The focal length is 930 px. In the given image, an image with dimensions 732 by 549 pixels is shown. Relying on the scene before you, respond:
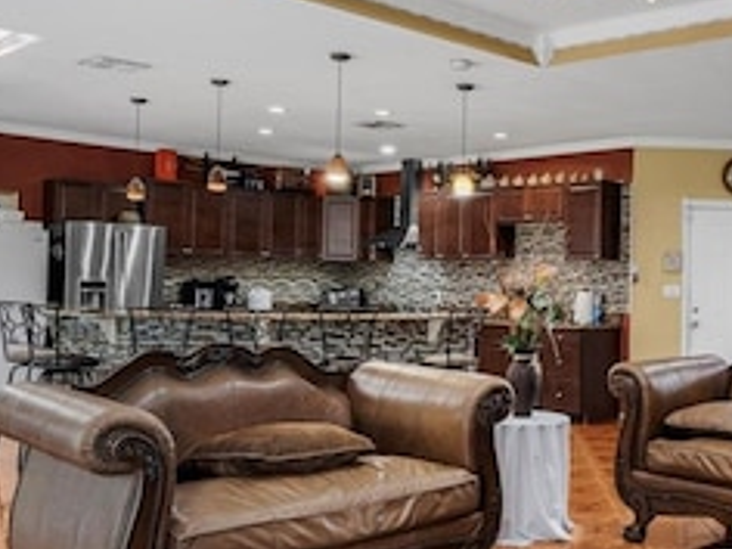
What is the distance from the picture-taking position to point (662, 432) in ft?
13.7

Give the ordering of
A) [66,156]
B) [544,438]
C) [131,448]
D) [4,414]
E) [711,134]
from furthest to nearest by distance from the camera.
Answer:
[66,156], [711,134], [544,438], [4,414], [131,448]

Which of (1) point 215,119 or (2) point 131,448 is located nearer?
(2) point 131,448

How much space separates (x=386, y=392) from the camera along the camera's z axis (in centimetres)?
385

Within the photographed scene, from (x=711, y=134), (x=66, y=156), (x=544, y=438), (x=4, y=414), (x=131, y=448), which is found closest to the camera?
(x=131, y=448)

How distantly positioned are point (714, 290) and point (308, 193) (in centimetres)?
449

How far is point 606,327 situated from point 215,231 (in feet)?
13.2

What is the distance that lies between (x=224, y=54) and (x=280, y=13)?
3.48ft

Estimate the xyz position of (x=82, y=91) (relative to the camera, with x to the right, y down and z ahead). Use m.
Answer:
(-1.90, -1.29, 7.14)

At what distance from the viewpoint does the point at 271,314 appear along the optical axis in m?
7.28

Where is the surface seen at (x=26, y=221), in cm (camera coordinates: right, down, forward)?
(-274, -44, 866)

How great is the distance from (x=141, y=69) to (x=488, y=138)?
3.22m

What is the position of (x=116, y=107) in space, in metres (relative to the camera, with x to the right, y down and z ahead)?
(-1.81, -1.28, 7.68)

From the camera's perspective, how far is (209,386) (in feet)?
12.3

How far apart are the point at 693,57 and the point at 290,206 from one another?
5.82m

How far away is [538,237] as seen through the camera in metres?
8.91

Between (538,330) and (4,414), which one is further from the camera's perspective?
(538,330)

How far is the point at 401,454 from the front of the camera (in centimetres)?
373

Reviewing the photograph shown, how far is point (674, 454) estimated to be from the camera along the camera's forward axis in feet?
13.1

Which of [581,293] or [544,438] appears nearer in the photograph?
[544,438]

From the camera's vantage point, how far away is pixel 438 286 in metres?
9.83

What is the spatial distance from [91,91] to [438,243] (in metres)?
3.53

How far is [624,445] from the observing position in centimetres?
419
